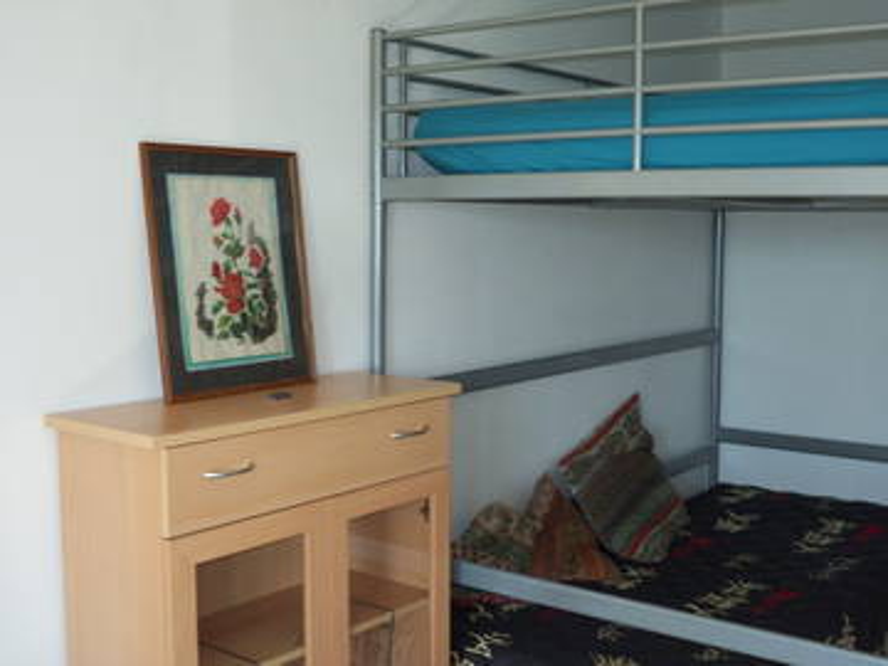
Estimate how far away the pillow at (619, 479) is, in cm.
333.0
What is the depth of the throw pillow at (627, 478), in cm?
333.0
